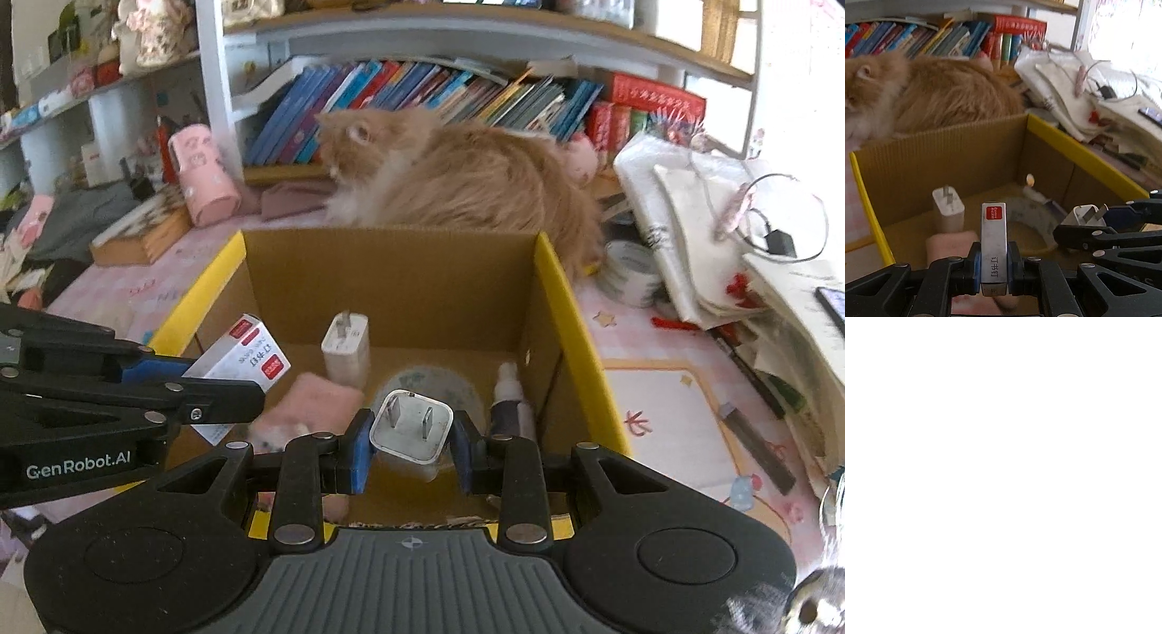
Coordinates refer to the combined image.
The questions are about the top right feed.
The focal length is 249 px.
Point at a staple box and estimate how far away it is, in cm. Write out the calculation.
Pixel: (994, 241)
Endpoints: (980, 249), (1006, 249)
Span in the image = 1006 - 980 = 26 px
Physical span: about 1.4 cm
Distance from the camera = focal length * physical span / span in the image = 249 * 1.4 / 26 = 13.4 cm
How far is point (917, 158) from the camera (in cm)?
26.4
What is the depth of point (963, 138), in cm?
28.7
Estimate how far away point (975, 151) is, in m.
0.309
